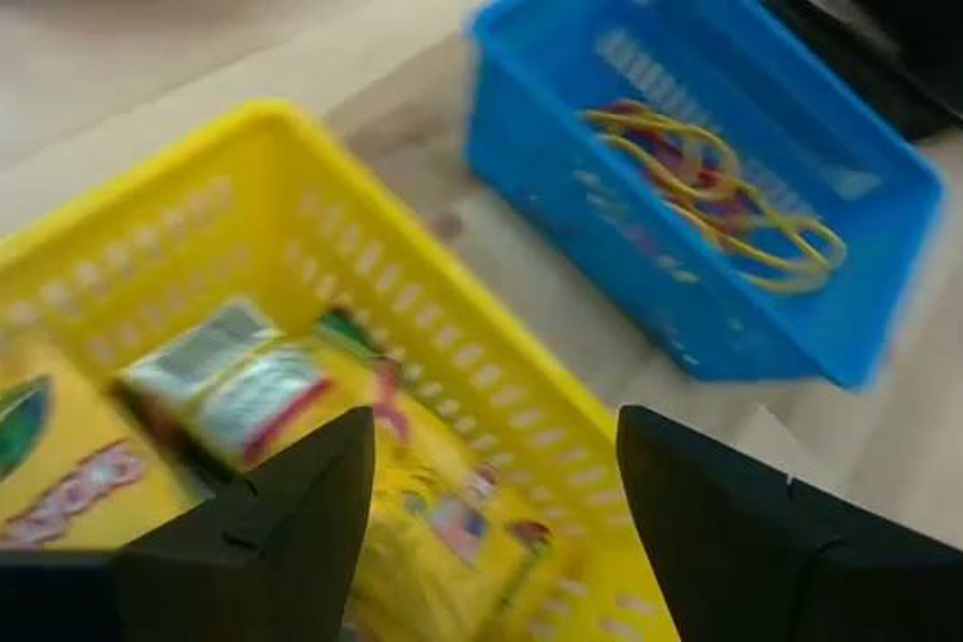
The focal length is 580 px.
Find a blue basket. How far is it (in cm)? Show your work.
Position in the image: (699, 56)
Edge pixels: (596, 280), (810, 53)
Apparent span = √((810 - 596)² + (280 - 53)²) = 312 px
Real span ≈ 11.4 cm
Depth = focal length × real span / apparent span = 580 × 11.4 / 312 = 21.2 cm
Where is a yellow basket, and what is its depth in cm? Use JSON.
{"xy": [252, 214], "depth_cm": 14.9}
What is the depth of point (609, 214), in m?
0.175
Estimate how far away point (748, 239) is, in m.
0.227
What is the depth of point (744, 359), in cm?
18.0
